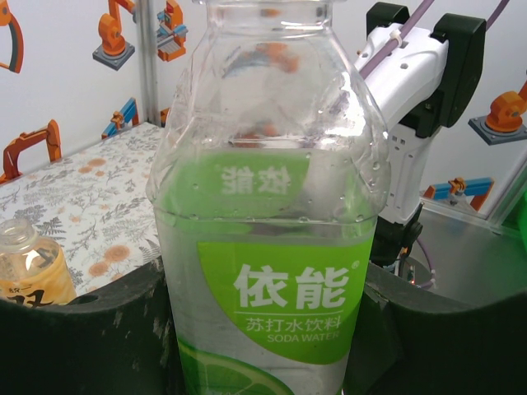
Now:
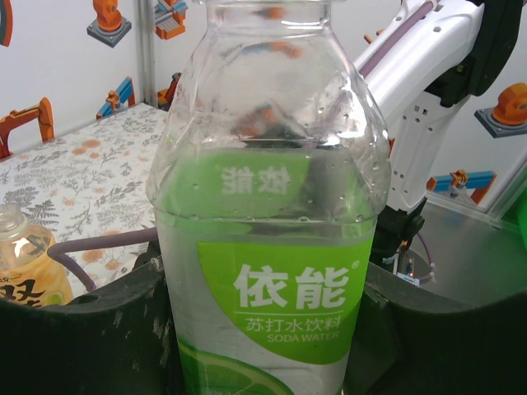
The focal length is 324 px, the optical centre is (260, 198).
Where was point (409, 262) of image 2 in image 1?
[410, 270]
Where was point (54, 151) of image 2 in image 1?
[61, 171]
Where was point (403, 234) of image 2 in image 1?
[403, 240]
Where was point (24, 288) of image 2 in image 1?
[33, 298]
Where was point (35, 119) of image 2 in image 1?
[44, 140]
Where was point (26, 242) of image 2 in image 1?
[36, 255]
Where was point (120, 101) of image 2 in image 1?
[124, 121]
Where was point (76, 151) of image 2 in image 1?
[82, 169]
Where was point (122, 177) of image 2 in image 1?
[126, 193]
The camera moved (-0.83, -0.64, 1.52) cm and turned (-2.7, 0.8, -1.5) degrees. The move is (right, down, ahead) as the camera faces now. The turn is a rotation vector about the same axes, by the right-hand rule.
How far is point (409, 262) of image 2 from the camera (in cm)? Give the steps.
Same point in image 1: (410, 270)
Lens distortion: small
Corrected for the turn = (410, 270) rotated by (2.7, -0.8, 1.5) degrees = (401, 258)
Parallax in x = 401 - 409 = -8 px, too small to triangulate
Estimated depth ~ 61.0 cm
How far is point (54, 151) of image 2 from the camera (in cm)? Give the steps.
Same point in image 1: (61, 171)
Lens distortion: small
Corrected for the turn = (61, 171) rotated by (2.7, -0.8, 1.5) degrees = (55, 150)
Parallax in x = 55 - 54 = 1 px, too small to triangulate
Estimated depth ~ 71.0 cm
